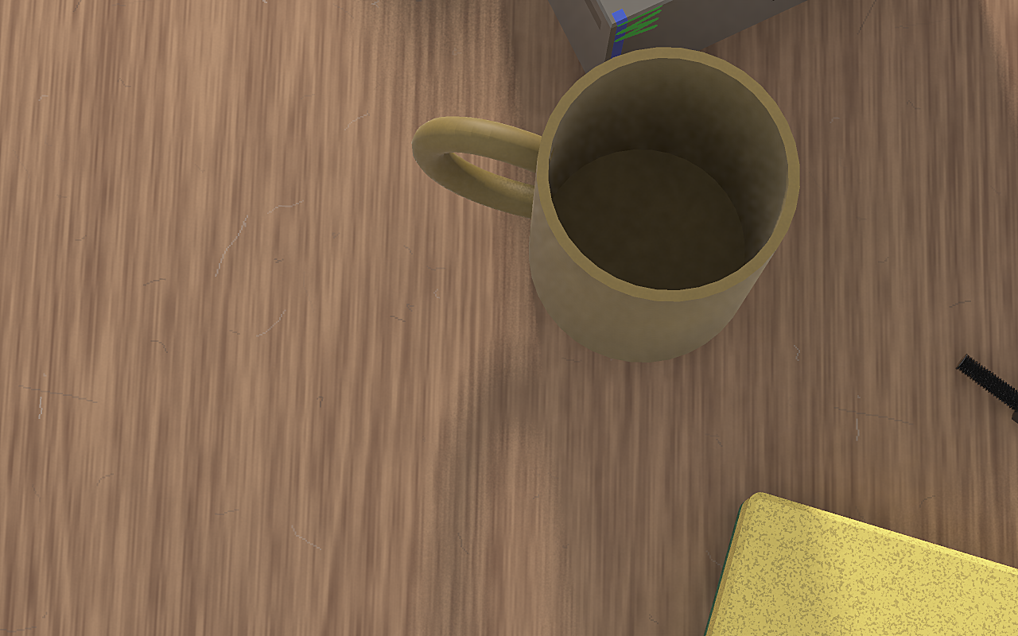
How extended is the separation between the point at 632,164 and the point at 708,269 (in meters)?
0.04

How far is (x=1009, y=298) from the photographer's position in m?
0.60

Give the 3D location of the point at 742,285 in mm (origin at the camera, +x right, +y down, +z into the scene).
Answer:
(61, -8, 514)

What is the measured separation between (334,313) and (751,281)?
13.7cm

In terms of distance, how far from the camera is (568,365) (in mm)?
590

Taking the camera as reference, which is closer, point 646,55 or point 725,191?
point 646,55

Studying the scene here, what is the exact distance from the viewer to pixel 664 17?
0.56 meters

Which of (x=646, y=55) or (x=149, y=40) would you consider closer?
(x=646, y=55)

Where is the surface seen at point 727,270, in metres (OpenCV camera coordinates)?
(0.066, -0.014, 0.592)

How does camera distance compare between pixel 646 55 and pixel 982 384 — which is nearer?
pixel 646 55

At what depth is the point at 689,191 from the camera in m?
0.60

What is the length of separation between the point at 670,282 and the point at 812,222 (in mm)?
49

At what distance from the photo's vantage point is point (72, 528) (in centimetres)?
57.8

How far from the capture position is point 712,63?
51.5cm

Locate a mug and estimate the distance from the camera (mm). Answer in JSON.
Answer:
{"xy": [638, 197], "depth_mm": 596}

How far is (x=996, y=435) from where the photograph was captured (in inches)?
23.13

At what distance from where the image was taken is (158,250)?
0.59m

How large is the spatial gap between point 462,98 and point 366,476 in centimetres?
12.1
